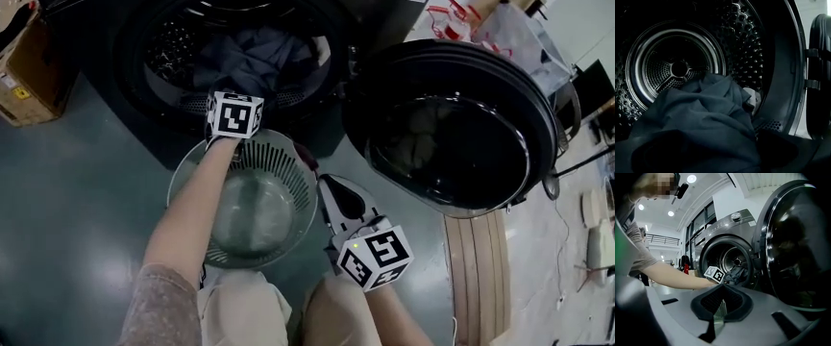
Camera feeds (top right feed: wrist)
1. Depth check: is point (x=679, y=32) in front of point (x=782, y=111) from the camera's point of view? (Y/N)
N
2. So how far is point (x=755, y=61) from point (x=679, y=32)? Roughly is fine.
44 cm
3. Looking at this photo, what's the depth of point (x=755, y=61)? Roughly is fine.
33 cm
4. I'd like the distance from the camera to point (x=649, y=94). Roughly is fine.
31 cm
